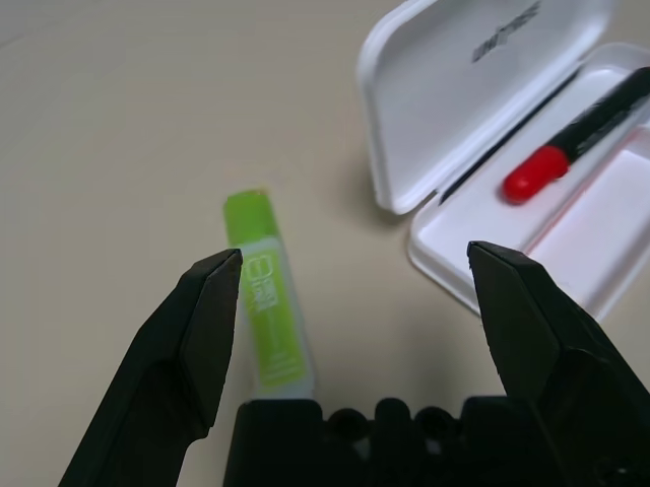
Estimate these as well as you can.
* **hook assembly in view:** NO
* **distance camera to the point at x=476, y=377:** 160 mm
